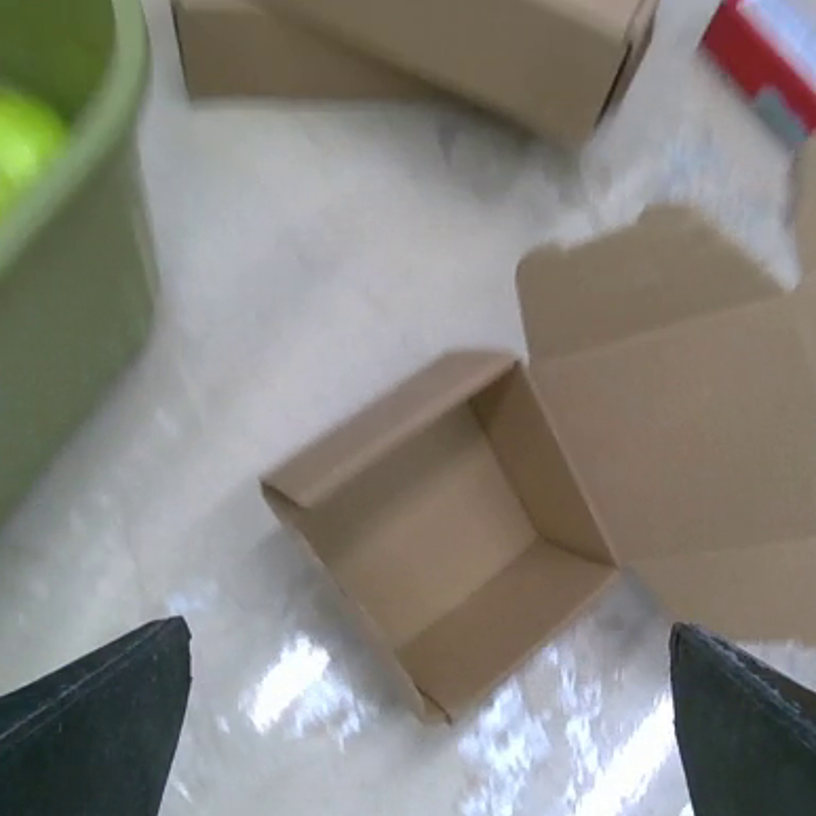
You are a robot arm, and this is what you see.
**To get the paper box located at [249, 51] out of the picture by the longest sideways route, do I slide it right or left?**
Right

**Is the paper box located at [249, 51]'s pixel x-coordinate less than half the image width?**
Yes

